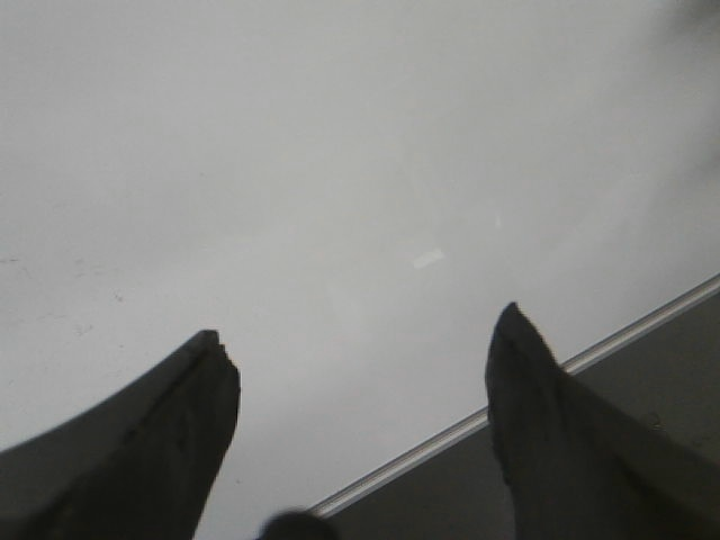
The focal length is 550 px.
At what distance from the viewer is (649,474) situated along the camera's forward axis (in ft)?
0.217

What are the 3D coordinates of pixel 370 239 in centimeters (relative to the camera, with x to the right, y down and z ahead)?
(0.6, -0.4, 33.3)

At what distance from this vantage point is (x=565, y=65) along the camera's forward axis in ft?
1.062

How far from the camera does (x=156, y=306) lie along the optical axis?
1.007 ft

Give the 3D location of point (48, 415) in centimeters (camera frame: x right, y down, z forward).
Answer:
(-17.5, 9.6, 31.3)

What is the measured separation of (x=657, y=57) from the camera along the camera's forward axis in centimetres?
34.0

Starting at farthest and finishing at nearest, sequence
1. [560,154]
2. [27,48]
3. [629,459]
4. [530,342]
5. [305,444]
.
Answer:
1. [305,444]
2. [560,154]
3. [27,48]
4. [530,342]
5. [629,459]

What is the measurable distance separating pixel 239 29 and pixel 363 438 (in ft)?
0.931

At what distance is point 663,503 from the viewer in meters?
0.062

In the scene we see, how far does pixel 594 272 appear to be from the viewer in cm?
40.2

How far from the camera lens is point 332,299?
1.122ft

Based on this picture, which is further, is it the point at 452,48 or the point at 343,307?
the point at 343,307

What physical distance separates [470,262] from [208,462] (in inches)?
11.07

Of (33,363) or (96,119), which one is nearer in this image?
(96,119)

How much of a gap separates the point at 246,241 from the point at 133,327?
79 millimetres

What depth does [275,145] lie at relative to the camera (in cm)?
29.1

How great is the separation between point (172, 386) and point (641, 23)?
0.343 meters

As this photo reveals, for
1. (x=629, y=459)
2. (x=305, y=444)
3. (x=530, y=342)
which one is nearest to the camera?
(x=629, y=459)

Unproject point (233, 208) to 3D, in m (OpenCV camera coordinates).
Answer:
(-0.069, -0.020, 0.298)

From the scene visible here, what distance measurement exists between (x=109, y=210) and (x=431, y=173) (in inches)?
6.96

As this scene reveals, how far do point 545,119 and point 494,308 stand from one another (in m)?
0.133

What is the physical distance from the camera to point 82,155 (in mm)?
263
